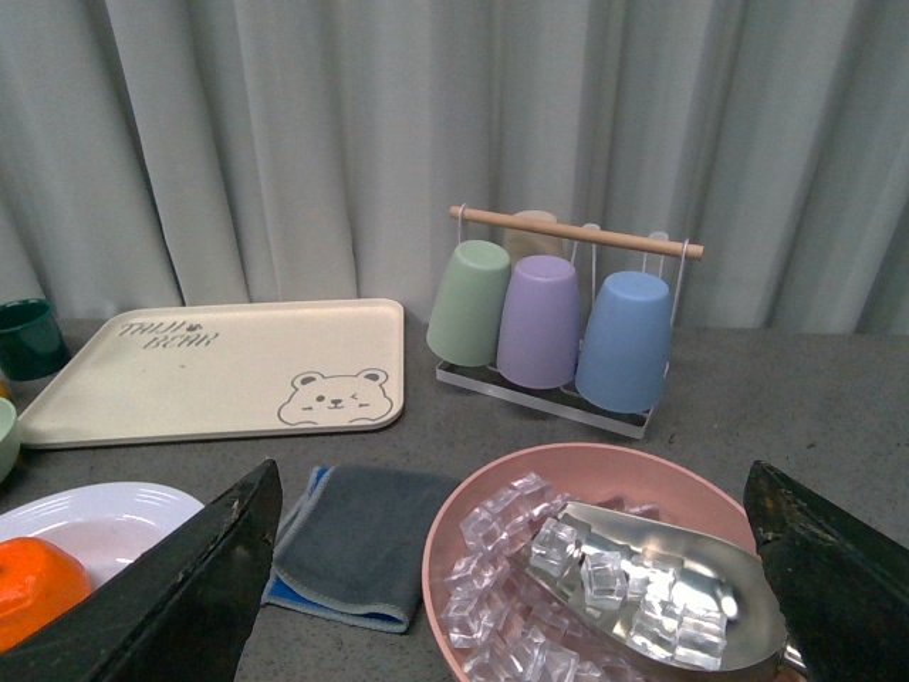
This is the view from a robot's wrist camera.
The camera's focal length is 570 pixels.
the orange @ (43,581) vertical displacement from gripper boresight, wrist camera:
Down 23.3 centimeters
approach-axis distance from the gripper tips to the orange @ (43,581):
15.4 centimeters
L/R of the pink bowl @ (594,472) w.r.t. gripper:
Right
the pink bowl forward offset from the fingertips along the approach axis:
22.0 centimeters
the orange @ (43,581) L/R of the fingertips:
Left
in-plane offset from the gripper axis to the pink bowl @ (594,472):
Right 8.7 centimeters, down 20.0 centimeters
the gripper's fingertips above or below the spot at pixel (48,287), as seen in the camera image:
Below
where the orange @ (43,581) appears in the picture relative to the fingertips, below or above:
Below
